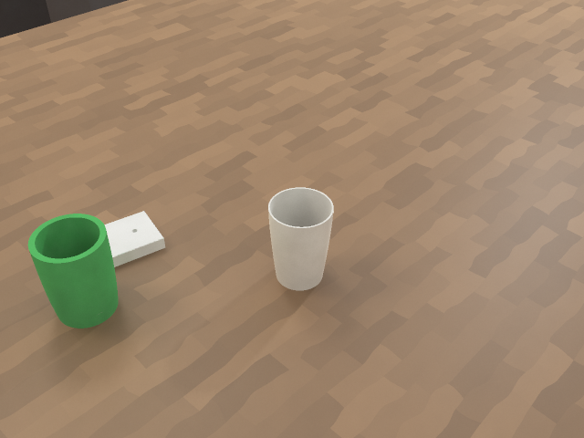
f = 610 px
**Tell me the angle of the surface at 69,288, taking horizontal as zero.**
~89 deg

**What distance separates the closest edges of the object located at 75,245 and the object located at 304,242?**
~11.9 centimetres

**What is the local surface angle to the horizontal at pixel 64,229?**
~90 deg

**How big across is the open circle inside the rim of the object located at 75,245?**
~4.5 centimetres

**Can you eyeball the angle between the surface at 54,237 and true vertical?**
~0 deg

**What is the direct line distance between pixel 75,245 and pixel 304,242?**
~17.6 centimetres

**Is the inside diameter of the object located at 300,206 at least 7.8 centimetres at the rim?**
No

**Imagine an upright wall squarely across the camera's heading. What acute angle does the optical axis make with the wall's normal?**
~39 deg

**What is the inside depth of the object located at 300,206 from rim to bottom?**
~6.9 centimetres

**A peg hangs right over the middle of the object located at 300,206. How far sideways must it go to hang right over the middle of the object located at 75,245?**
~17.0 centimetres

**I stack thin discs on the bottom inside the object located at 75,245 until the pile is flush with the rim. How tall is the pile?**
~6.6 centimetres

